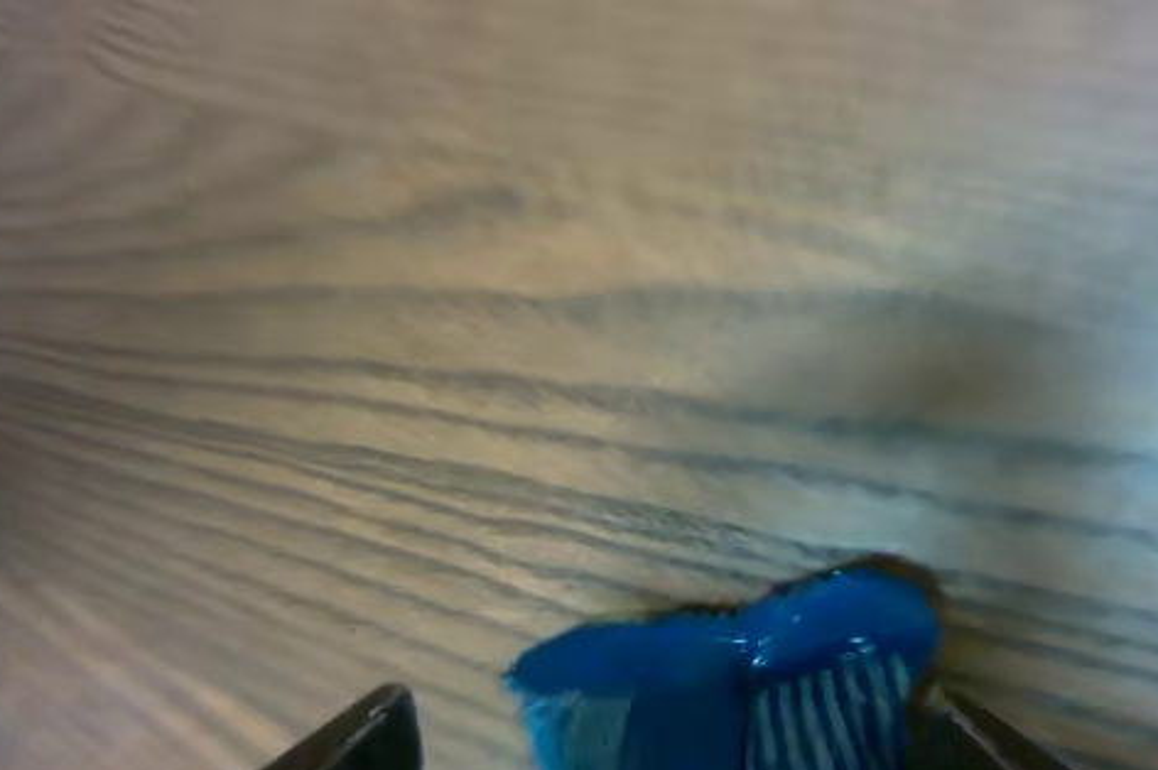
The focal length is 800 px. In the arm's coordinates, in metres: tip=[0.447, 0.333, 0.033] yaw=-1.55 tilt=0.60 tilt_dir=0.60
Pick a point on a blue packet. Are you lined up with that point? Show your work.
Blue packet: pixel (715, 722)
Where the gripper would land if lowered straight down: (705, 694)
Offset right in the picture ≈ 0.001 m
Offset up in the picture ≈ -0.004 m
Picture right, in the arm's axes = (cos(yaw), sin(yaw)) = (cos(-1.55), sin(-1.55)) = (0.021, -1.000)
Picture up, in the arm's axes = (-sin(yaw), cos(yaw)) = (1.000, 0.021)
Move = offset right × picture right + offset up × picture up = 0.001 × (0.021, -1.000) + (-0.004) × (1.000, 0.021) = (-0.004, -0.001) m
Goal = tip + move = (0.447, 0.333) + (-0.004, -0.001) = (0.443, 0.332) m
Distance to move = √((-0.004)² + (-0.001)²) = 0.004 m
Lined up (within 0.02 m)? 0.004 < 0.02, so yes
